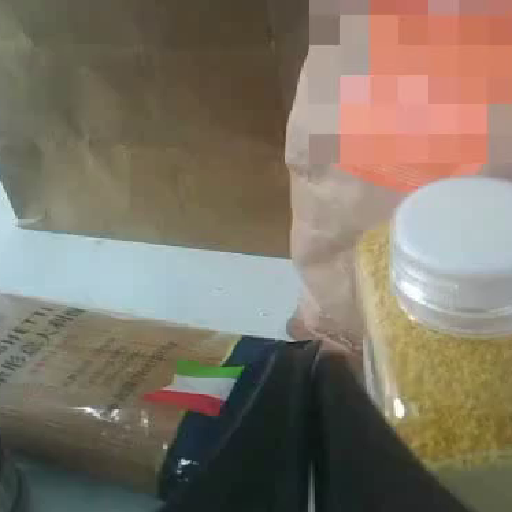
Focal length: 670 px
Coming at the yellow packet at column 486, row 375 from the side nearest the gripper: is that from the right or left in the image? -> left
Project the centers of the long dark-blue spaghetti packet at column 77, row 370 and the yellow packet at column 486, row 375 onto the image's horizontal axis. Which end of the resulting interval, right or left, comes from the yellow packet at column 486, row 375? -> right
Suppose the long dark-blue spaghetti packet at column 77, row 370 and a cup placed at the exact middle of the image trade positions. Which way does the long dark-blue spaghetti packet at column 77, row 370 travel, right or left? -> right
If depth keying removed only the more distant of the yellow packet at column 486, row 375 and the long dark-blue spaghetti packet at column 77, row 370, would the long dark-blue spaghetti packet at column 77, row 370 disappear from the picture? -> yes
